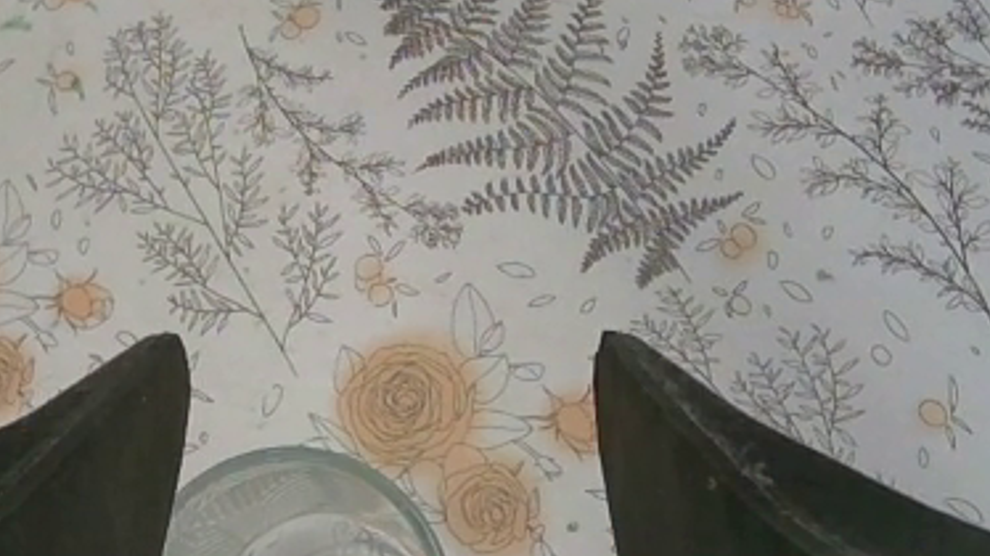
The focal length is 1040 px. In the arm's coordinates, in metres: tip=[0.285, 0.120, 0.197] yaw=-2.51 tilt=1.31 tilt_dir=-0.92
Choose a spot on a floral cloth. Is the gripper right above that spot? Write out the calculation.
Floral cloth: at (340, 67)
Where the gripper would land: (438, 546)
Offset right in the image ~ -0.034 m
Offset up in the image ~ 0.171 m
Image right, in the arm's axes = (cos(yaw), sin(yaw)) = (cos(-2.51), sin(-2.51)) = (-0.807, -0.590)
Image up, in the arm's axes = (-sin(yaw), cos(yaw)) = (0.590, -0.807)
Move = offset right * image right + offset up * image up = -0.034 * (-0.807, -0.590) + 0.171 * (0.590, -0.807) = (0.128, -0.118) m
New position = tip + move = (0.285, 0.120) + (0.128, -0.118) = (0.413, 0.002) m
Length of the move = sqrt(0.128**2 + (-0.118)**2) = 0.174 m
Lined up (within 0.02 m)? 0.174 >= 0.02, so no
